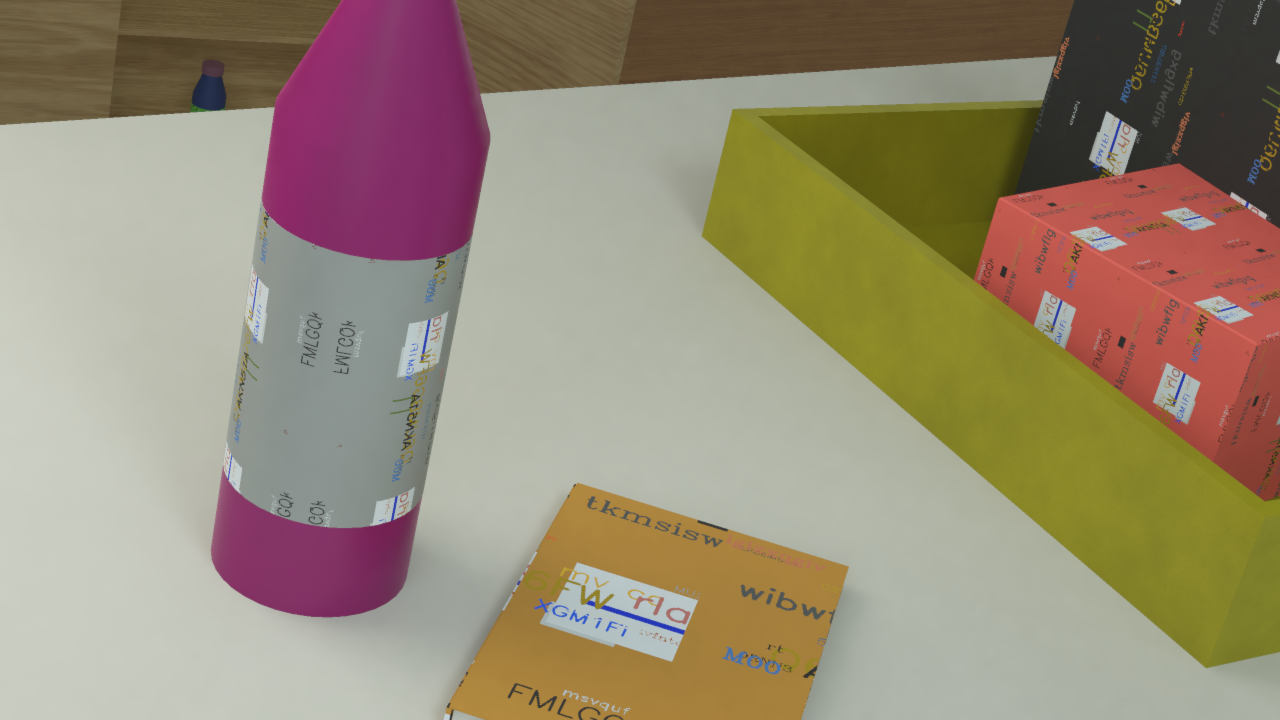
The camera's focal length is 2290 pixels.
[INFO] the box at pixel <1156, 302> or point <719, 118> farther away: point <719, 118>
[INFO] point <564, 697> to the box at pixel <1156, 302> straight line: 0.371 meters
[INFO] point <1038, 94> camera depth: 1.567 meters
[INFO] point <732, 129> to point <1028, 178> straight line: 0.193 meters
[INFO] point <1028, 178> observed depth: 1.292 meters
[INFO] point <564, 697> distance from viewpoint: 0.822 meters
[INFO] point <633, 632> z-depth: 0.868 meters
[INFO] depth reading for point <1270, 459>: 1.071 meters
